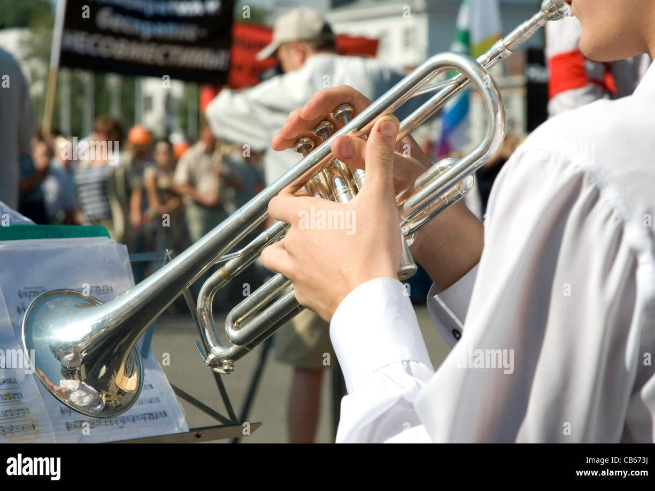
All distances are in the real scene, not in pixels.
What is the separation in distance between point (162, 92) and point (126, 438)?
1942 inches

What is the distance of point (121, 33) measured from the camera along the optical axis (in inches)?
202

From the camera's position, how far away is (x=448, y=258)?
1450mm

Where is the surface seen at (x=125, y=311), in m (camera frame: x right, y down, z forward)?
(-0.37, 0.12, 1.39)

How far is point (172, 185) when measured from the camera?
7.32 metres

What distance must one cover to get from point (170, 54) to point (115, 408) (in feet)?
14.5

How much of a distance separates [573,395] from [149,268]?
301 centimetres

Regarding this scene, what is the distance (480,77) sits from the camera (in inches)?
48.6

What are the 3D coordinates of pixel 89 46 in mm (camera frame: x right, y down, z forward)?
(-1570, -1316, 5046)

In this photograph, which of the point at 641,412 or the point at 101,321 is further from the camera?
the point at 101,321

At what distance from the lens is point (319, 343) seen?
2895mm

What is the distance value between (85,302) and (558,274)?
38.9 inches

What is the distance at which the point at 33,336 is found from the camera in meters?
1.34

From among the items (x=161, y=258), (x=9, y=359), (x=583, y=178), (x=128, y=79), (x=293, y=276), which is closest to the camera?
(x=583, y=178)

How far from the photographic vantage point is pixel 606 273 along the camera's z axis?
716 mm

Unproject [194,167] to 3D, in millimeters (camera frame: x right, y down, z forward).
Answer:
(-1256, -739, 7242)

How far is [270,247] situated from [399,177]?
0.46 metres

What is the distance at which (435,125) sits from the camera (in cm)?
2624

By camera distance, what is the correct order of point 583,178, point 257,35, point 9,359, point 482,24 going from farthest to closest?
point 257,35, point 482,24, point 9,359, point 583,178

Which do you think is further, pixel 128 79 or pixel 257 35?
pixel 128 79

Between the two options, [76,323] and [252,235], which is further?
[252,235]

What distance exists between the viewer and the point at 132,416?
1.38 metres

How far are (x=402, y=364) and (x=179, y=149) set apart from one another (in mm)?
9672
